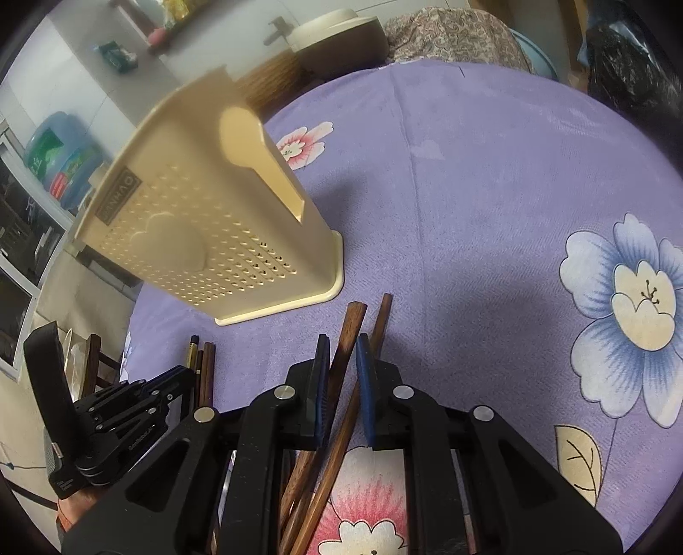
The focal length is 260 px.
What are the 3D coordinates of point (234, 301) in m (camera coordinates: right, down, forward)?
(-0.082, 0.020, 0.188)

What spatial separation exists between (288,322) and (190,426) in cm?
13.4

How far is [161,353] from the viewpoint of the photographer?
0.25m

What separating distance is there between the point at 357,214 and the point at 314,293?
78 millimetres

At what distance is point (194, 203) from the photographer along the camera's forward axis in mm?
104

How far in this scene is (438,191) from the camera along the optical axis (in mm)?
188

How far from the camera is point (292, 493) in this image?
111 mm

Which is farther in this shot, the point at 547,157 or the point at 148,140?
the point at 547,157

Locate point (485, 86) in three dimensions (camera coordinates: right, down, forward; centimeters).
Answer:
(18.6, -24.6, 23.7)

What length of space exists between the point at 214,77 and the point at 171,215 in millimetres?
71

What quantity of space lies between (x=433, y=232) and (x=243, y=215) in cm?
12.3

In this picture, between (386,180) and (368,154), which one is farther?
(368,154)

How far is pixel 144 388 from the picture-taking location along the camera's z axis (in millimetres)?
162

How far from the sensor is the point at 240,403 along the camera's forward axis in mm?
170

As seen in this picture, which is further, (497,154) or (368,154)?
(368,154)

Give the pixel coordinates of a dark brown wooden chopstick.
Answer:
[353, 323]

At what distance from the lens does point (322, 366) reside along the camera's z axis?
0.306 ft

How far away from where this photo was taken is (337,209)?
0.23 m
